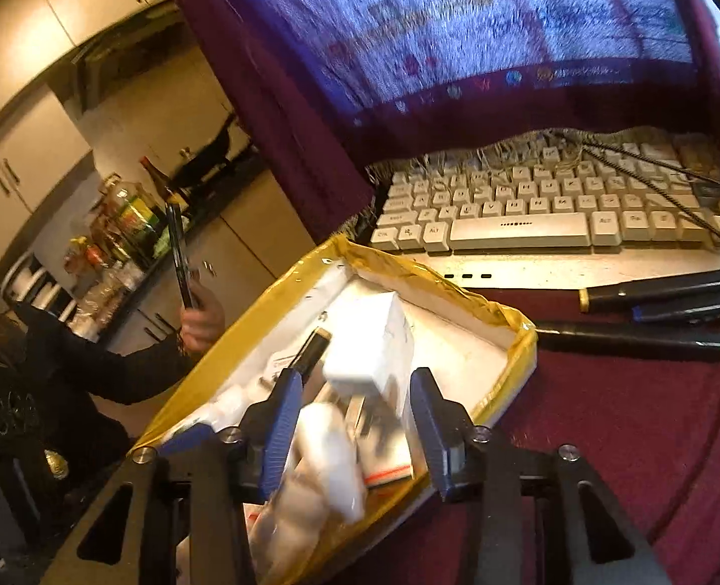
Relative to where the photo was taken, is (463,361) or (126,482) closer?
(126,482)

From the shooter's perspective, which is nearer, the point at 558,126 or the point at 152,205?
the point at 558,126

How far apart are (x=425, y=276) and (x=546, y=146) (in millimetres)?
166

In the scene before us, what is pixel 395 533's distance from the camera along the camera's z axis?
0.123 m

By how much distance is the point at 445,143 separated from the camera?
0.245 meters

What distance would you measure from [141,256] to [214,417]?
0.951 metres

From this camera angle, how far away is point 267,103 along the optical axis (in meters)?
0.241

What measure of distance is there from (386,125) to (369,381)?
0.229 m

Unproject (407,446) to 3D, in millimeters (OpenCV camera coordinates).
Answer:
(22, 71, 130)

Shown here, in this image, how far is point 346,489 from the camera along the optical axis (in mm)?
115

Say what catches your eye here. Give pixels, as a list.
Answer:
- white charger (372,345)

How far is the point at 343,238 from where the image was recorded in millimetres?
246

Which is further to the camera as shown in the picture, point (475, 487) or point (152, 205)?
point (152, 205)

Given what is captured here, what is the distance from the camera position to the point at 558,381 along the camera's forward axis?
0.136 meters

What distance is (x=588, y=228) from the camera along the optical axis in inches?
6.41

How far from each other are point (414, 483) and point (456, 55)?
279mm

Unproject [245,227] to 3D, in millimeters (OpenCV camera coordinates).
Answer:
(-368, -211, 936)

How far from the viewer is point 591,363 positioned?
0.131 meters
